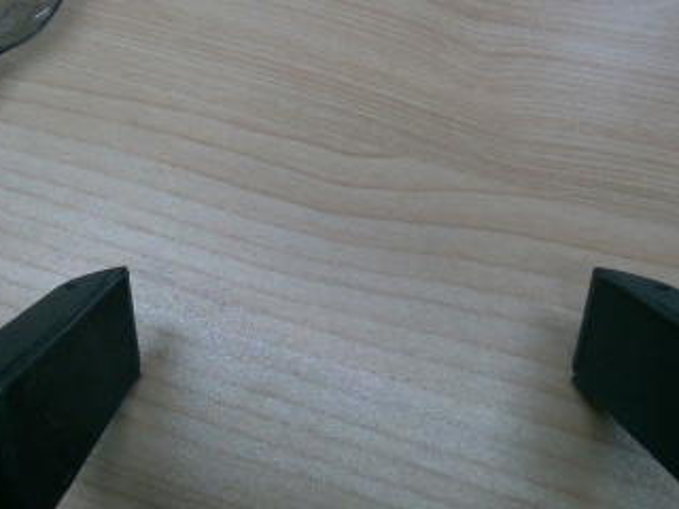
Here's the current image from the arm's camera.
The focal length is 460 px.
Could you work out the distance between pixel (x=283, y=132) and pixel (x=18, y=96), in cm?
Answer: 7.9 cm
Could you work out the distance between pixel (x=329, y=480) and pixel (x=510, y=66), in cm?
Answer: 12.2 cm
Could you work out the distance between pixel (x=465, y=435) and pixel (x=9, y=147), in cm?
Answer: 13.4 cm
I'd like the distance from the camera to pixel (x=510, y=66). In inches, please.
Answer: 5.4 in
